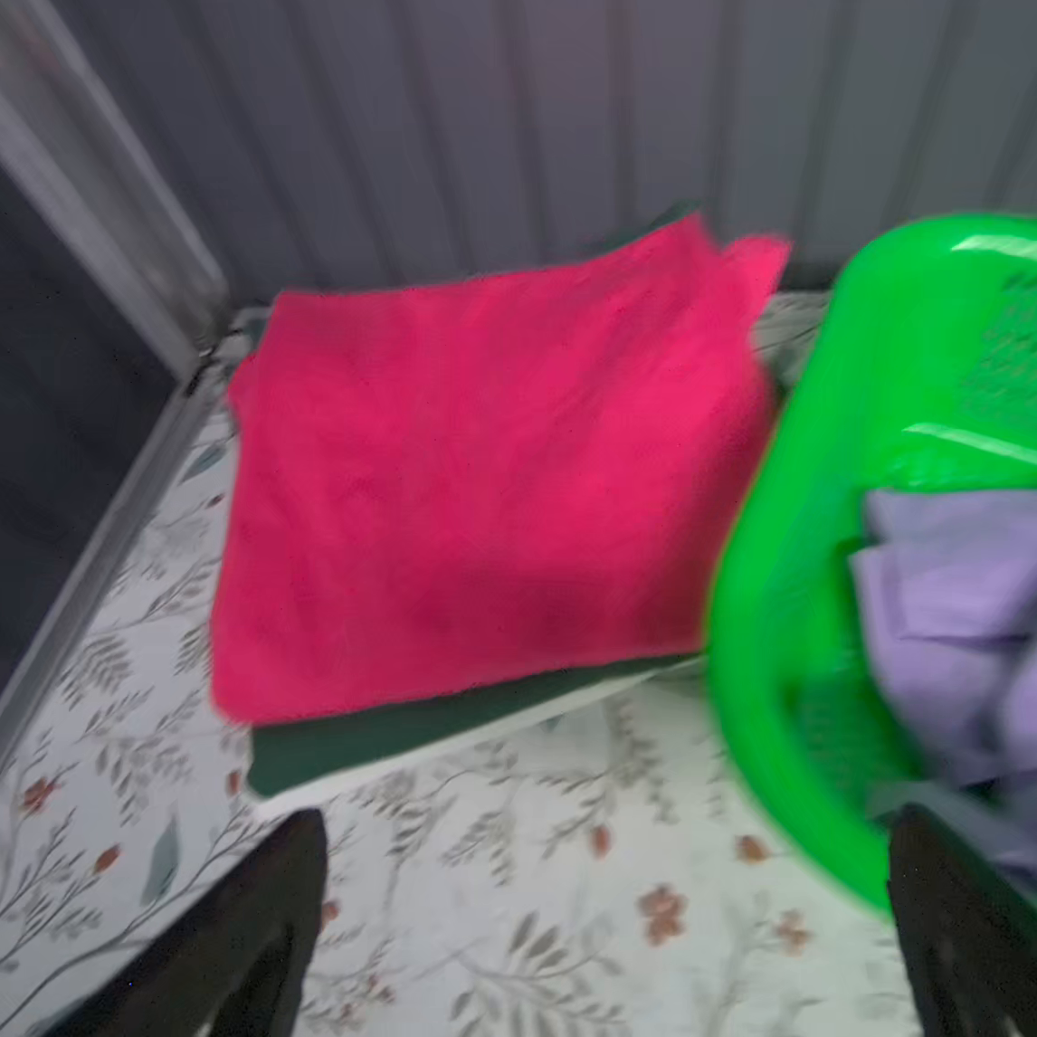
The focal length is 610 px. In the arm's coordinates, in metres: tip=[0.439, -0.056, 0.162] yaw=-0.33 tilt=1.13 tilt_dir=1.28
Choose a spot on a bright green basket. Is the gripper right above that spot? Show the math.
Bright green basket: pixel (1017, 341)
Where the gripper would land: (636, 931)
Gap right in the image ≈ 0.190 m
Gap up in the image ≈ 0.207 m
Image right, in the arm's axes = (cos(yaw), sin(yaw)) = (cos(-0.33), sin(-0.33)) = (0.946, -0.324)
Image up, in the arm's axes = (-sin(yaw), cos(yaw)) = (0.324, 0.946)
Move = gap right · image right + gap up · image up = 0.190 · (0.946, -0.324) + 0.207 · (0.324, 0.946) = (0.247, 0.134) m
Target = tip + move = (0.439, -0.056) + (0.247, 0.134) = (0.686, 0.078) m
Length of the move = √(0.247² + 0.134²) = 0.281 m
Lined up (within 0.02 m)? 0.281 ≥ 0.02, so no
